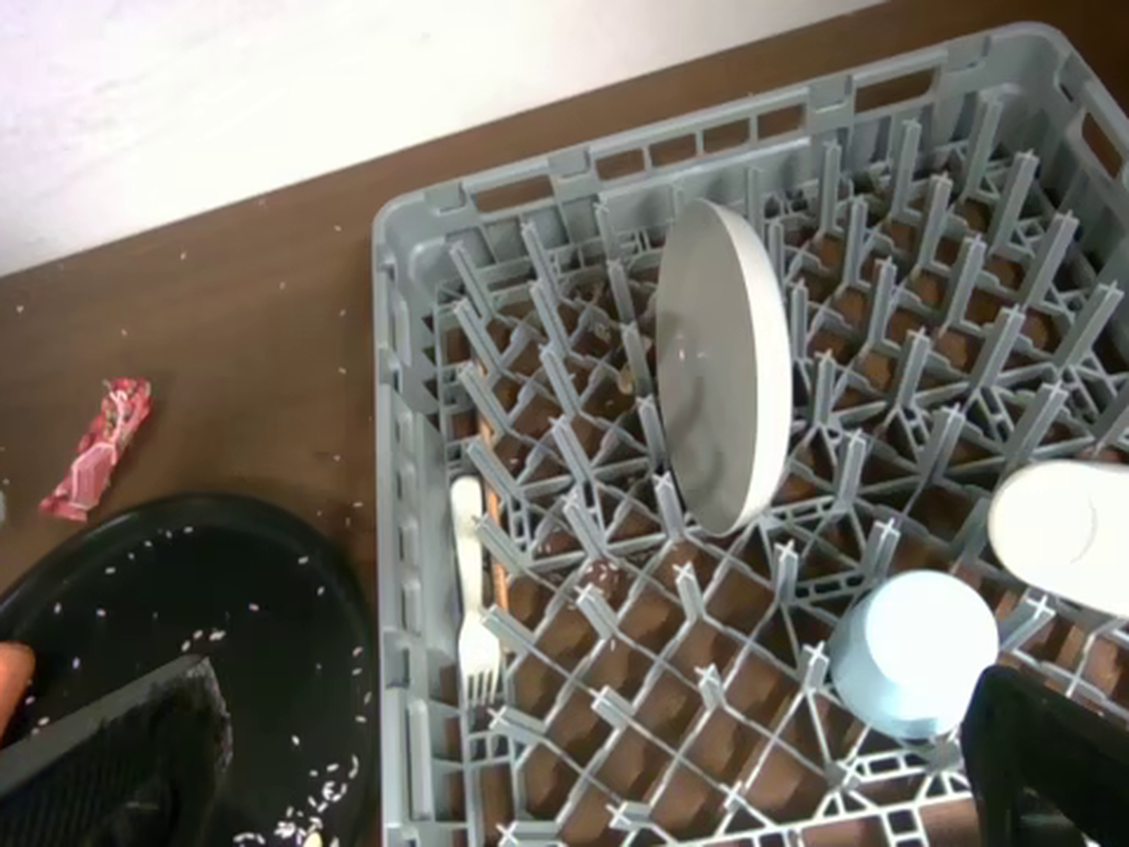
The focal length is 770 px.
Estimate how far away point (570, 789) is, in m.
0.432
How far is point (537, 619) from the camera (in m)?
0.486
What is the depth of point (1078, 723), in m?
0.076
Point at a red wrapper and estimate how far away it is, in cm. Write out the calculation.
Position in the image: (69, 502)
Edges: (63, 517), (137, 380)
Size in the image = √((137 - 63)² + (517 - 380)²) = 156 px
Physical size ≈ 12.8 cm
Depth = focal length × physical size / size in the image = 770 × 12.8 / 156 = 63.2 cm
